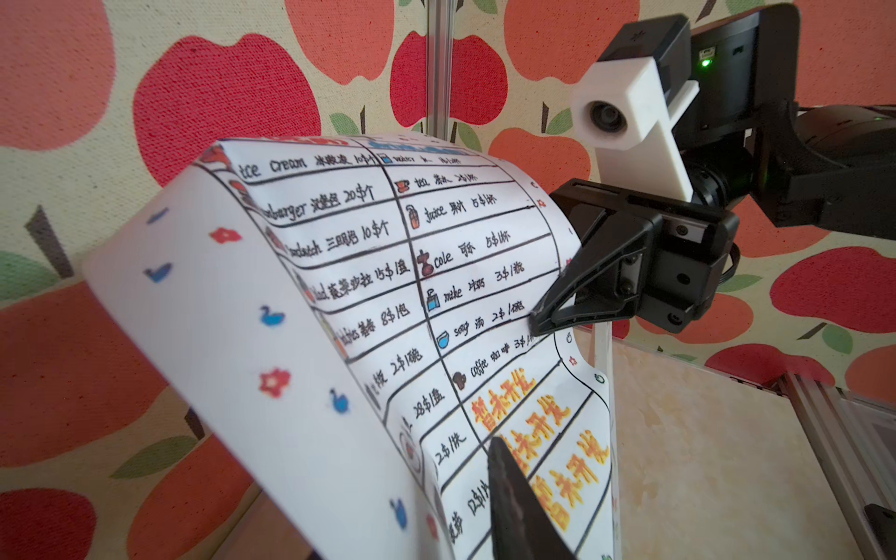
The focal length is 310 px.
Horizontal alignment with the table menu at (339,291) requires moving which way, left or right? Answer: left
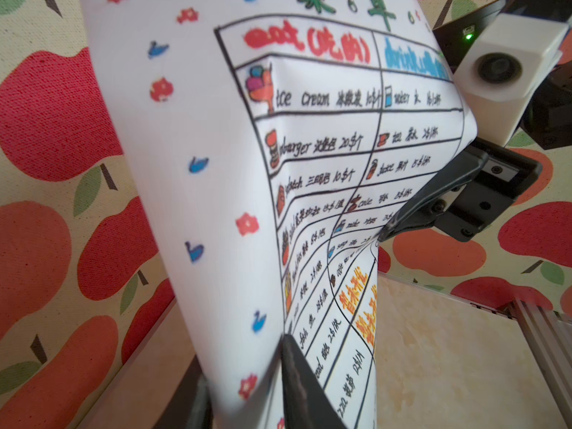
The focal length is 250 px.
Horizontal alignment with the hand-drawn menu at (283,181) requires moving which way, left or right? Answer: right
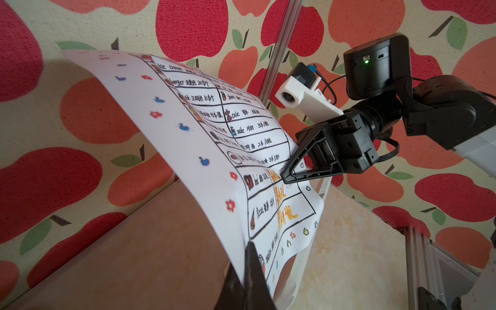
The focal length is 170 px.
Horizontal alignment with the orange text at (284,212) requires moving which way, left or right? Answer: right
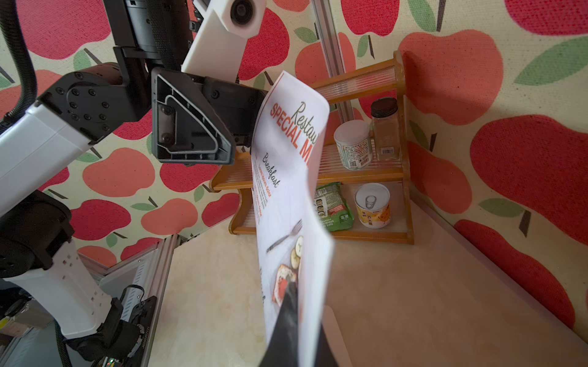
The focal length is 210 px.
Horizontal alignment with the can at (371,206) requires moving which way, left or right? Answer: right
